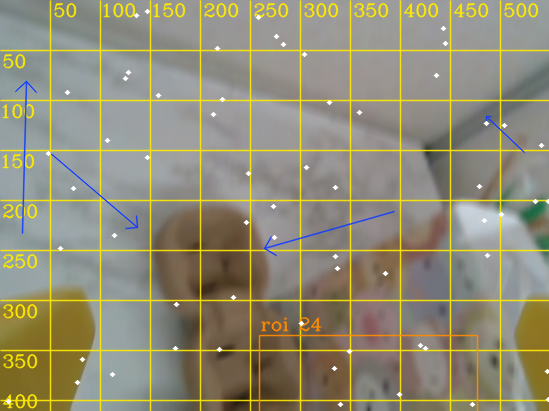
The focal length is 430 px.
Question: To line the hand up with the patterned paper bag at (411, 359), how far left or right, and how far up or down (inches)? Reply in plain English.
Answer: Adjust 3.2 in to the right and 8.1 in down.

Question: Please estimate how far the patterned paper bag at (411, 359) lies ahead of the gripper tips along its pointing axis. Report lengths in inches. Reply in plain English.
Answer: Close to 5.9 in.

